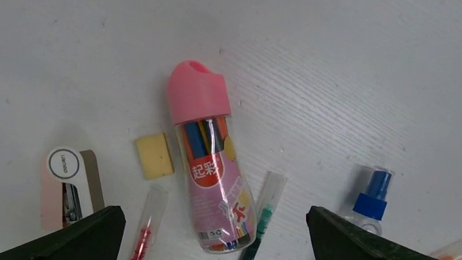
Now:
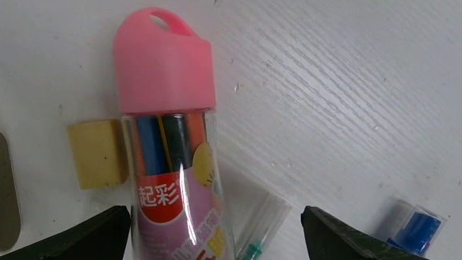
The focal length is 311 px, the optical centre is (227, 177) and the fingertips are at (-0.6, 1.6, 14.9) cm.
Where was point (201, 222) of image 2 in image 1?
[233, 184]
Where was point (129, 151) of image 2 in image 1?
[181, 146]
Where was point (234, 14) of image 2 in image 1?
[233, 58]
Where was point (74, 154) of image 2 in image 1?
[141, 156]
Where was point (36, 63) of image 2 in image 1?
[112, 104]
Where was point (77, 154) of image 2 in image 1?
[143, 157]
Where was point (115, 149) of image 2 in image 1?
[167, 151]
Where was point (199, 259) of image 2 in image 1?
[235, 208]
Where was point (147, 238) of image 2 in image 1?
[200, 200]
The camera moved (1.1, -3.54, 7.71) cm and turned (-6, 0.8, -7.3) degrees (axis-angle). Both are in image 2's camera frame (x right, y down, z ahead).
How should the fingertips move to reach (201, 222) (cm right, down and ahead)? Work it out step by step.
Match in image 1: (233, 184)
Lens distortion: small
Corrected for the turn = (233, 184) rotated by (6, -0.8, 7.3) degrees = (230, 152)
Parallax in y = 152 - 222 = -70 px
Pixels from centre = 152 - 177 = -25 px
Depth = (focal length × move down - pixels from centre × move ahead) / parallax = (311 × (-3.54) - (-25) × 7.71) / (-70) = (-1100.94 - (-192.75)) / (-70) = -908.19 / (-70) = 13.0 cm
Right of the camera = (x - centre x) × depth / focal length = (201 - 227) × 13.0 / 311 = -1.1 cm
Down from the camera = (y - centre y) × depth / focal length = (222 - 177) × 13.0 / 311 = 1.9 cm
From the fingertips = (right, down, depth) - fingertips = (-1.1, 1.9, 13.0) - (-0.6, 1.6, 14.9) = (-0.5, 0.3, -1.9) cm
Would closing now pinch that exact spot? maybe
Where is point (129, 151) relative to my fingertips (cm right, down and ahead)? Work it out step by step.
Match in image 1: (181, 146)
Lens distortion: small
Corrected for the turn = (181, 146) rotated by (6, -0.8, 7.3) degrees = (182, 107)
Parallax in x = 182 - 129 = 53 px
Pixels from centre = 182 - 227 = -45 px
Depth = (focal length × move right - pixels from centre × move ahead) / parallax = (311 × 1.1 - (-45) × 7.71) / 53 = (342.1 - (-346.95)) / 53 = 689.05 / 53 = 13.0 cm
Right of the camera = (x - centre x) × depth / focal length = (129 - 227) × 13.0 / 311 = -4.1 cm
Down from the camera = (y - centre y) × depth / focal length = (151 - 177) × 13.0 / 311 = -1.1 cm
From the fingertips = (right, down, depth) - fingertips = (-4.1, -1.1, 13.0) - (-0.6, 1.6, 14.9) = (-3.5, -2.7, -1.9) cm
Would closing now pinch that exact spot? no
